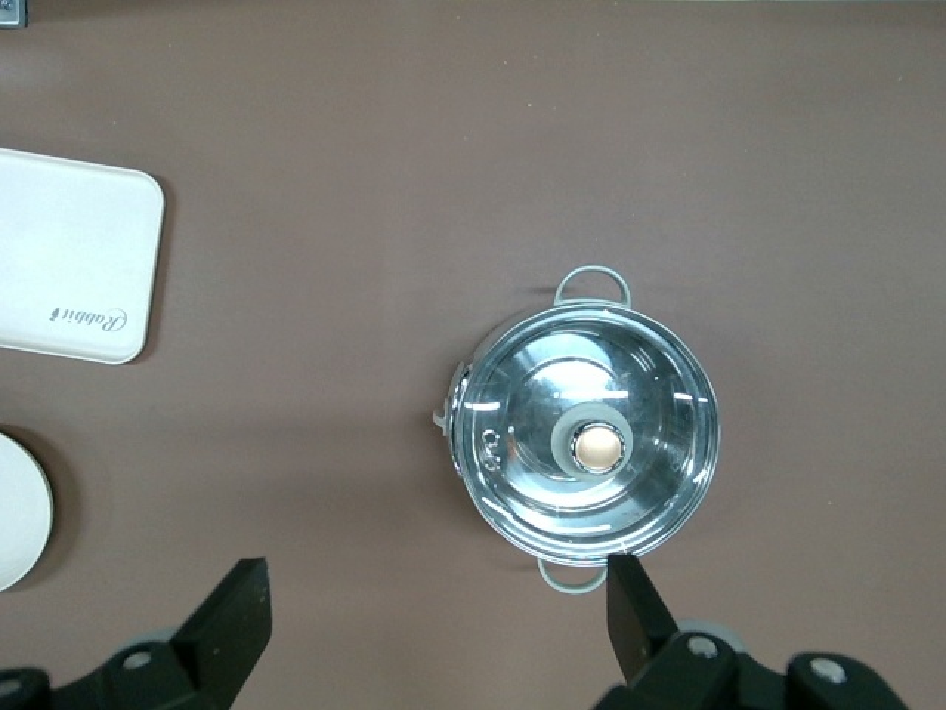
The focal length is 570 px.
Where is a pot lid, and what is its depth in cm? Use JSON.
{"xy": [586, 428], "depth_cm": 46.7}
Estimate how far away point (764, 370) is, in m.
0.645
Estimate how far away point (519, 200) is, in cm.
64.1
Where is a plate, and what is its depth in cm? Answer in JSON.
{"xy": [24, 487], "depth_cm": 64.5}
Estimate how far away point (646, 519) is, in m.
0.546
